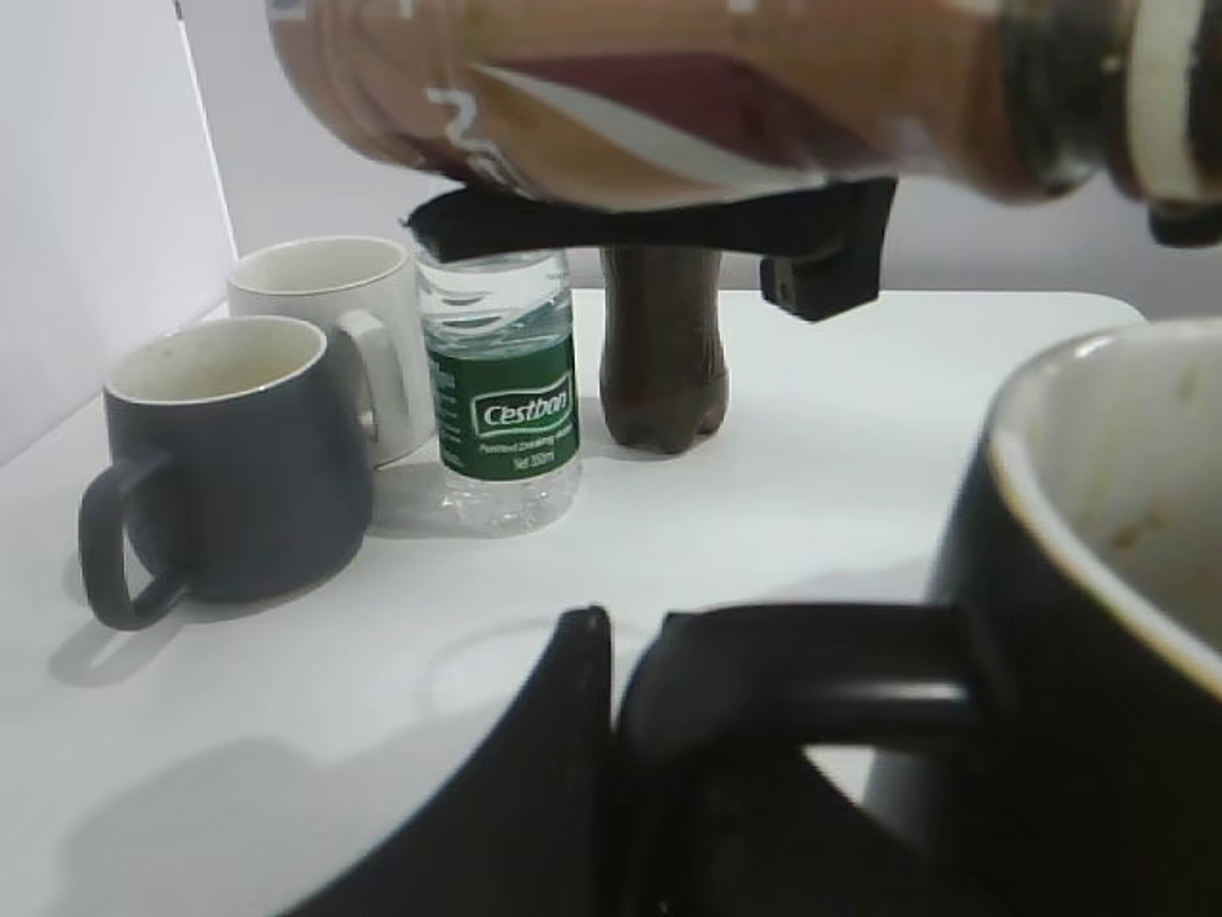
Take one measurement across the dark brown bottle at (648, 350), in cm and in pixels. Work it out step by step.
Physical size: about 5.3 cm
Edges: (604, 350), (722, 350)
Apparent size = 722 - 604 = 118 px
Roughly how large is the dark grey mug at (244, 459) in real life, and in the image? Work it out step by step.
Physical size: about 9.9 cm
Edges: (85, 497), (362, 431)
Apparent size = sqrt((362 - 85)^2 + (497 - 431)^2) = 285 px
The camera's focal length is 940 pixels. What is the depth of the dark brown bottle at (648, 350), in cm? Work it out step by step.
Depth = focal length * physical size / apparent size = 940 * 5.3 / 118 = 42.2 cm
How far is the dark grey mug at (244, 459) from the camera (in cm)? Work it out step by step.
Depth = focal length * physical size / apparent size = 940 * 9.9 / 285 = 32.7 cm
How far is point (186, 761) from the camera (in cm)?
28.2
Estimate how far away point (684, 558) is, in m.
0.360
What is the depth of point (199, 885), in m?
0.245
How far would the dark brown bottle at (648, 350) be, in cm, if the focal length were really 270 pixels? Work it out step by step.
Depth = focal length * physical size / apparent size = 270 * 5.3 / 118 = 12.1 cm
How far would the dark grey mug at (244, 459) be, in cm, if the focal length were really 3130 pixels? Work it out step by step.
Depth = focal length * physical size / apparent size = 3130 * 9.9 / 285 = 108.7 cm
